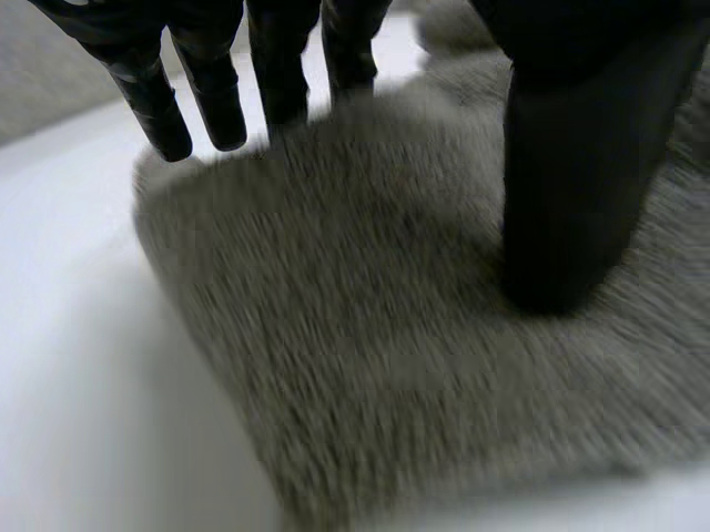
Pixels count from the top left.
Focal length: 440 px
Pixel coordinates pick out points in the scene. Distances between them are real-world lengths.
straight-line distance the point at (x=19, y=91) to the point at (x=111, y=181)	12.5 in
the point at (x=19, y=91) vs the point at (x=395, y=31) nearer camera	the point at (x=19, y=91)
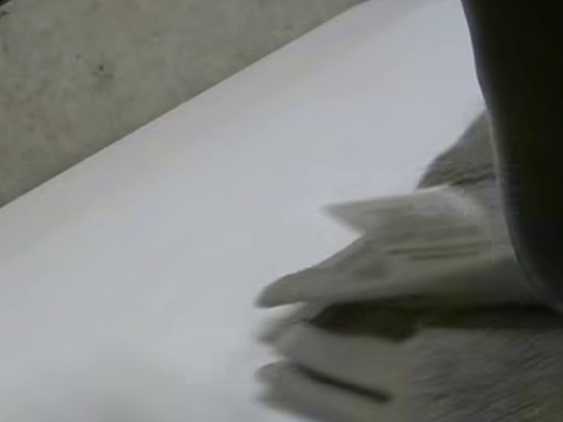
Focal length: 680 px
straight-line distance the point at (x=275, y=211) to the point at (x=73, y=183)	11.6 in
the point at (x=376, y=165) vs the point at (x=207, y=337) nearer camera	the point at (x=207, y=337)
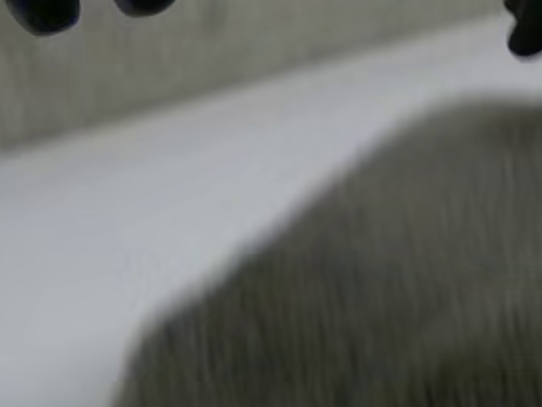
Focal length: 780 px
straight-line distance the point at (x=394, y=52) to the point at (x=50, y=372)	21.9 in
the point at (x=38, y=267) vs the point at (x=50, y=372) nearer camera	the point at (x=50, y=372)
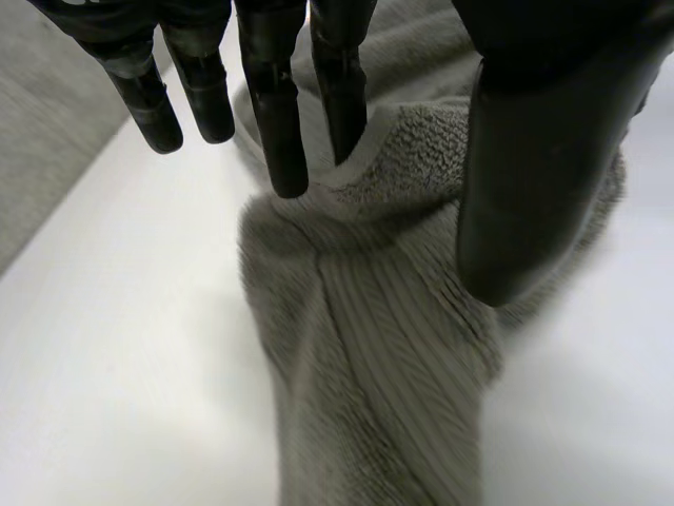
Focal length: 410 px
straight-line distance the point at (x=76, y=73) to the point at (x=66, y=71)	0.5 in
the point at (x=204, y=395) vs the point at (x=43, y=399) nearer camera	the point at (x=204, y=395)
